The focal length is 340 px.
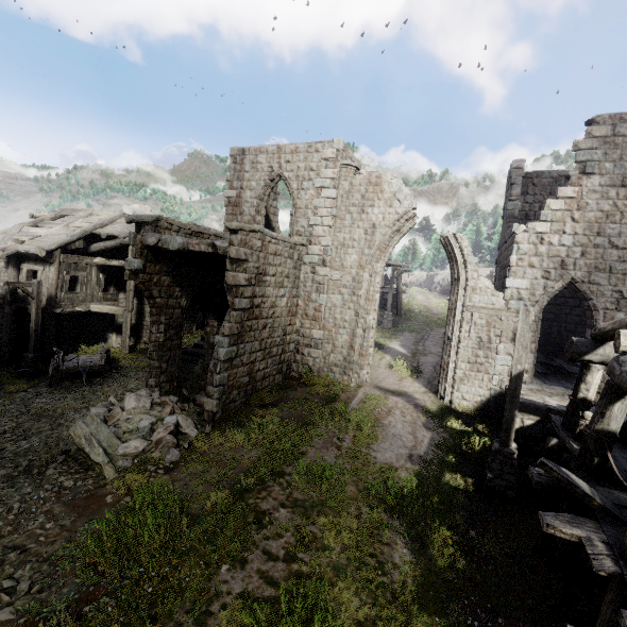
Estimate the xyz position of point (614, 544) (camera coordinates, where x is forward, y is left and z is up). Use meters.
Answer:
(4.51, -4.03, -3.08)

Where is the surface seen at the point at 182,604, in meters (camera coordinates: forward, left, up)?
(5.66, 2.11, -4.68)

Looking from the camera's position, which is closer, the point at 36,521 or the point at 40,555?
the point at 40,555

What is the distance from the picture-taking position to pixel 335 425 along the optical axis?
11387 millimetres

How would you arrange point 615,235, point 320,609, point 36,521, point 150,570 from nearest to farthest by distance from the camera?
point 320,609 < point 150,570 < point 36,521 < point 615,235

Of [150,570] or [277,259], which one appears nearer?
[150,570]

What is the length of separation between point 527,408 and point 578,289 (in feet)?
15.8

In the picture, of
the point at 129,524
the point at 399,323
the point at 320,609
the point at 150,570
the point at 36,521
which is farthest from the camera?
the point at 399,323

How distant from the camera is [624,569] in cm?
413

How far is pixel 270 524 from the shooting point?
731 cm

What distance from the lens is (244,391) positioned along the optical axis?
12726 mm

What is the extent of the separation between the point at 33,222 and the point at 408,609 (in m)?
26.5

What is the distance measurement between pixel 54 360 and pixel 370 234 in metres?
15.3

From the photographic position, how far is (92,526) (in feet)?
23.4

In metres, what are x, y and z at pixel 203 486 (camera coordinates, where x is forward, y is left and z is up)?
(8.45, 2.67, -4.19)

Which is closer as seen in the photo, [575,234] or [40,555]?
[40,555]

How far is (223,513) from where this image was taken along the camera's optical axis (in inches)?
300

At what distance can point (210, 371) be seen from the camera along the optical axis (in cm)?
1125

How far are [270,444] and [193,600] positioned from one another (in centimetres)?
473

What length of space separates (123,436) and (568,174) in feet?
55.2

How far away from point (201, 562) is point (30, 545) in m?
3.35

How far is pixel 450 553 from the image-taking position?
684cm

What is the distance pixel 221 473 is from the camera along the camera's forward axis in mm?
8865
